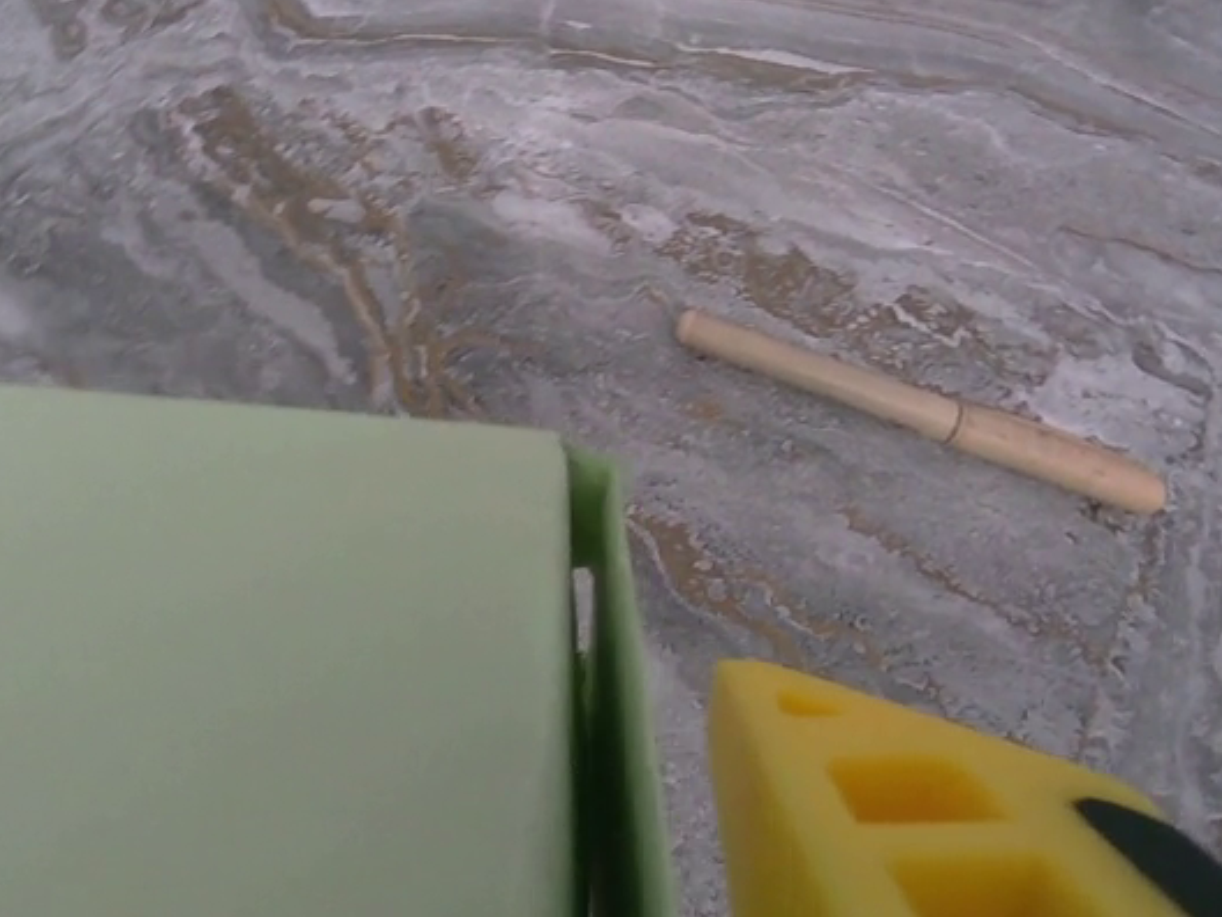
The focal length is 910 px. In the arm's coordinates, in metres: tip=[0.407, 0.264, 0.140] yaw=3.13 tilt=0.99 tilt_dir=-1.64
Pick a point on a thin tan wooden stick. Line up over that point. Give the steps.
Thin tan wooden stick: pixel (917, 408)
Going straight down, the gripper lands at: (530, 818)
Gap right in the image: about 0.104 m
Gap up in the image: about 0.099 m
Image right, in the arm's axes = (cos(yaw), sin(yaw)) = (cos(3.13), sin(3.13)) = (-1.000, 0.012)
Image up, in the arm's axes = (-sin(yaw), cos(yaw)) = (-0.012, -1.000)
Move = gap right * image right + gap up * image up = 0.104 * (-1.000, 0.012) + 0.099 * (-0.012, -1.000) = (-0.105, -0.098) m
Target = tip + move = (0.407, 0.264) + (-0.105, -0.098) = (0.302, 0.166) m
Length of the move = sqrt((-0.105)^2 + (-0.098)^2) = 0.144 m
Lined up before moving (within 0.02 m)? 0.144 >= 0.02, so no
